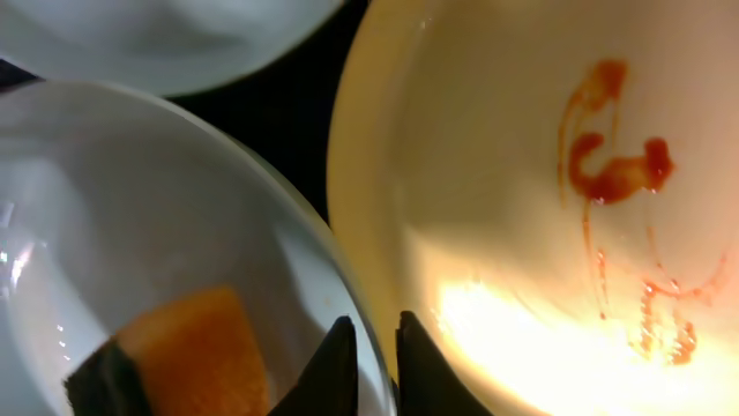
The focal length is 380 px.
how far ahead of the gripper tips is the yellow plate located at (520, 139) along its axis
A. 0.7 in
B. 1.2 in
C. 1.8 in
B. 1.2 in
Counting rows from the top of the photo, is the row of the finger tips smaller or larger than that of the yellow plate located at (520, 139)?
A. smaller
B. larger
B. larger
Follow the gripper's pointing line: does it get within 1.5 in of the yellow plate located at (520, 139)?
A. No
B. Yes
A. No
